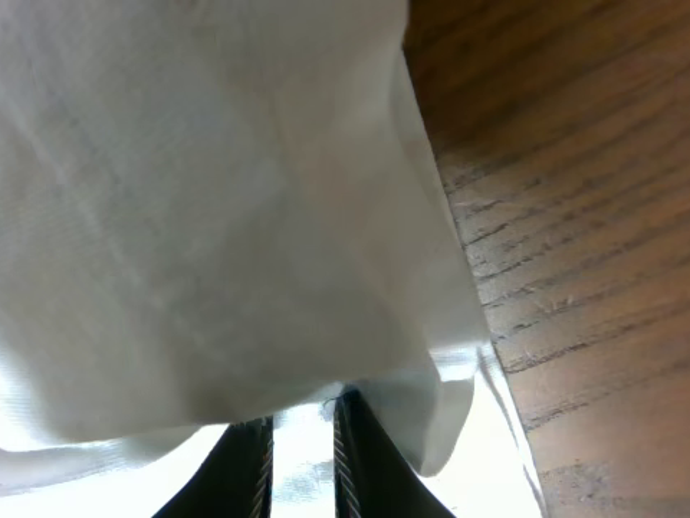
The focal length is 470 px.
- Say the depth of pixel column 371, row 169. No need to be exact.
- About 70 millimeters
- Say the depth of pixel column 99, row 196. No need to be exact.
- About 70 millimeters
- Say the depth of pixel column 536, row 488. No need to be exact.
- About 114 millimeters
- Say the depth of pixel column 529, row 468. No need to be exact.
- About 110 millimeters
- Say the depth of pixel column 584, row 429. No need to be exact.
- About 103 millimeters
- Say the depth of pixel column 463, row 289. No need to be exact.
- About 83 millimeters
